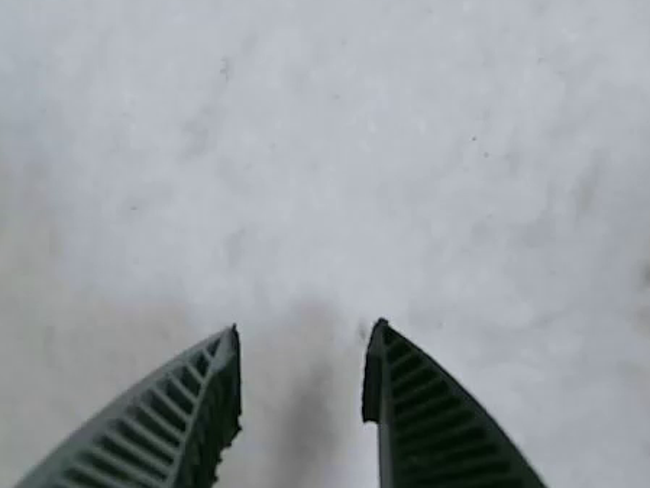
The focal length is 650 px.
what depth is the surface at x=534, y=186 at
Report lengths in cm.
14.1
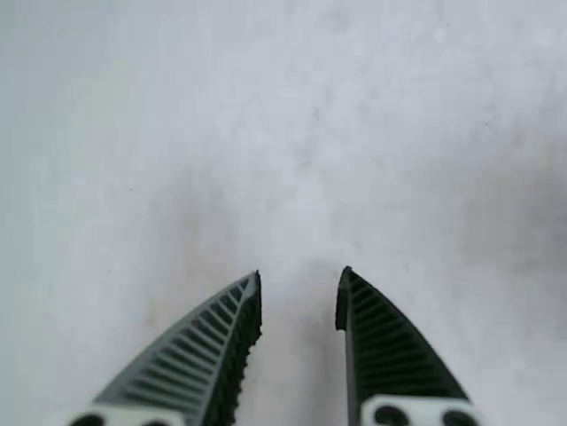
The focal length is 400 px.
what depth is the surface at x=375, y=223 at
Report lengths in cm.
13.7
